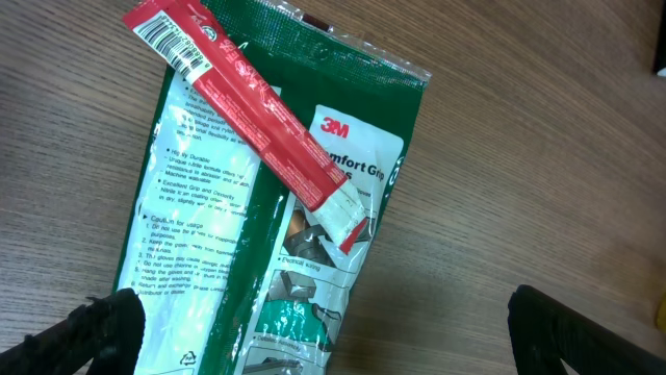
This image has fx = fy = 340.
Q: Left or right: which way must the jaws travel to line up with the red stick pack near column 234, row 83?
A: Left
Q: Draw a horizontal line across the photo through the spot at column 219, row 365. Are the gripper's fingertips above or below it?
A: Above
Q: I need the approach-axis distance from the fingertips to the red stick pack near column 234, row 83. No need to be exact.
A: 90 mm
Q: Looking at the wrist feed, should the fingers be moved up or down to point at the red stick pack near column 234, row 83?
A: Up
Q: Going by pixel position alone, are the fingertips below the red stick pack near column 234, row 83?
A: Yes
